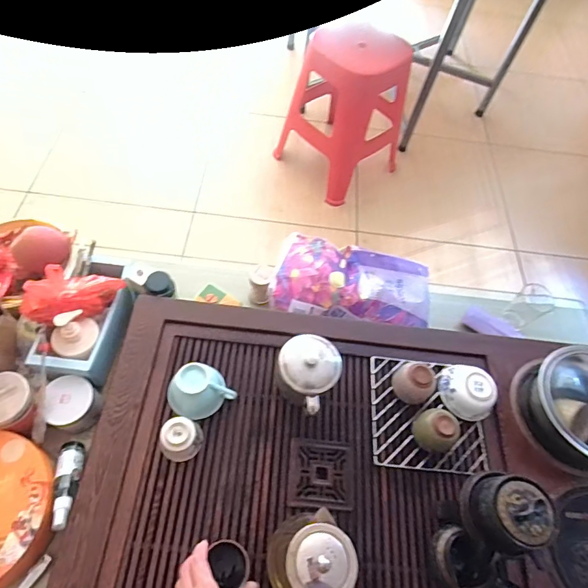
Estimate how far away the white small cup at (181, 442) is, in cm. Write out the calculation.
Edges: (181, 416), (181, 462)
True span ≈ 7.1 cm
Span in the image = 462 - 416 = 46 px
Focal length ≈ 420 px
Distance = focal length · true span / span in the image = 420 · 7.1 / 46 = 64.8 cm
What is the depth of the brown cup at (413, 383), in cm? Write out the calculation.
Edges: (391, 383), (436, 383)
True span ≈ 7.8 cm
Span in the image = 436 - 391 = 45 px
Distance = focal length · true span / span in the image = 420 · 7.8 / 45 = 72.8 cm
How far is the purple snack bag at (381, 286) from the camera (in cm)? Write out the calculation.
Edges: (345, 288), (429, 287)
True span ≈ 17.1 cm
Span in the image = √((429 - 345)² + (288 - 287)²) = 84 px
Distance = focal length · true span / span in the image = 420 · 17.1 / 84 = 85.5 cm
